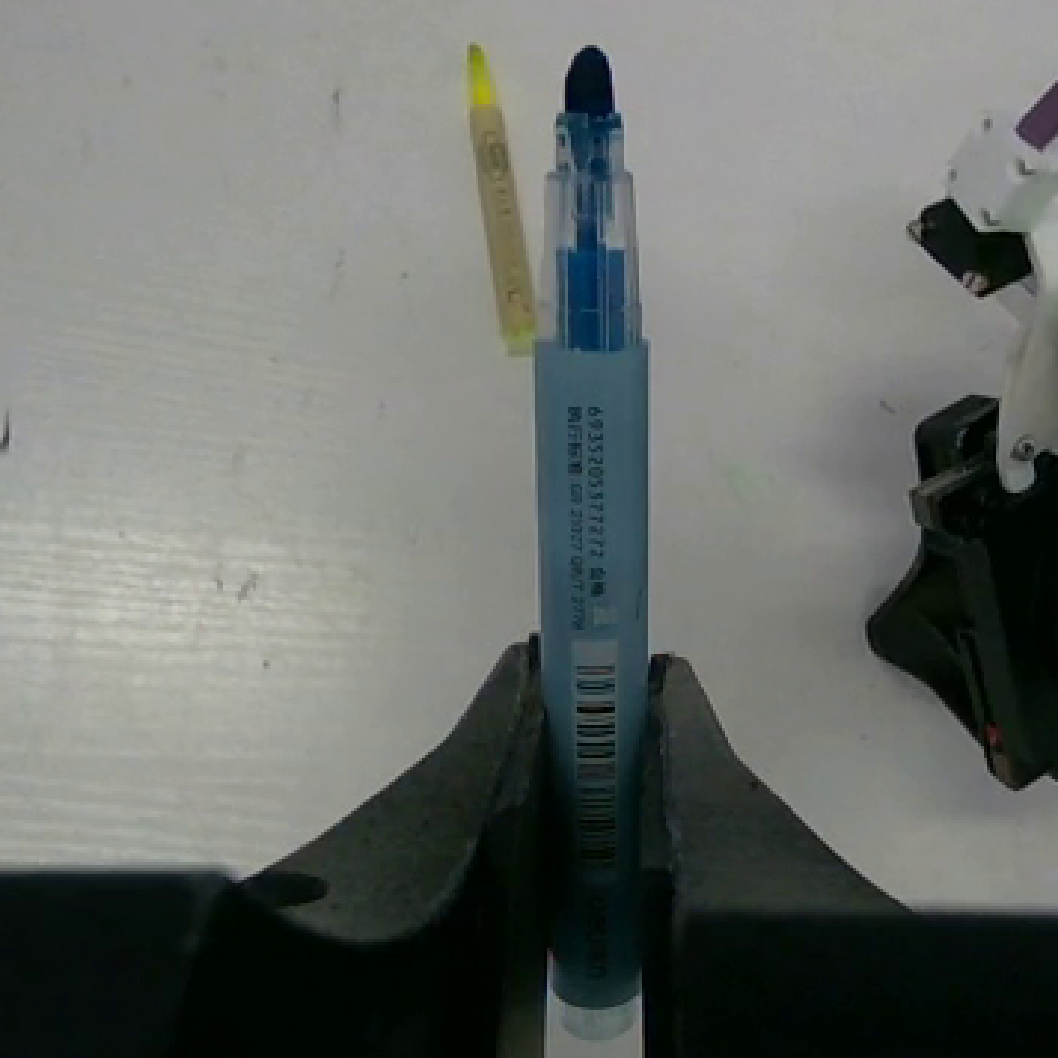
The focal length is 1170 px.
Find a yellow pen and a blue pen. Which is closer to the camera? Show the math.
Yellow pen: at (500, 206), depth ≈ 38.2 cm
Blue pen: at (592, 355), depth ≈ 10.8 cm
Compare the depths: 10.8 < 38.2
Closer to the camera: blue pen
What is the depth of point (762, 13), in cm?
42.6
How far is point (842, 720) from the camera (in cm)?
38.3
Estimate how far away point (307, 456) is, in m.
0.35
